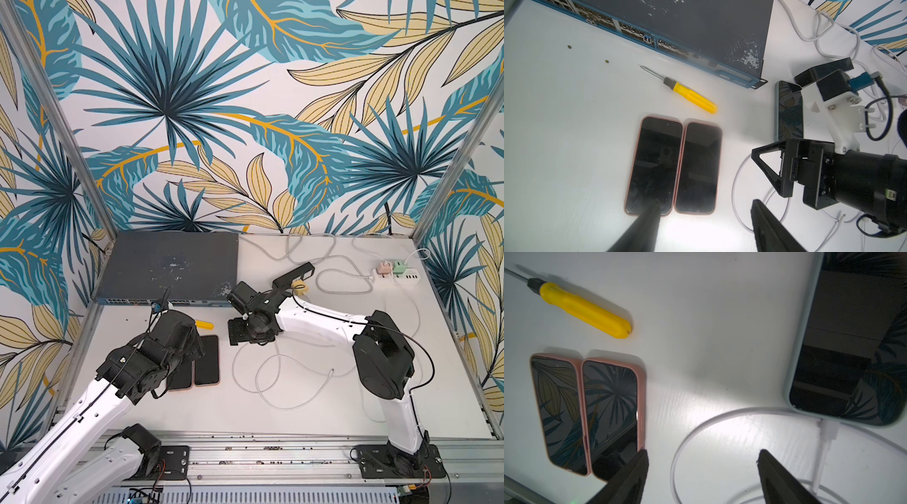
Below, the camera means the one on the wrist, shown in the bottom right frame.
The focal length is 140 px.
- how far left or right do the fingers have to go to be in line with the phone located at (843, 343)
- Right 3.8 inches
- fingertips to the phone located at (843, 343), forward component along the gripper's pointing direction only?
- About 1.3 inches
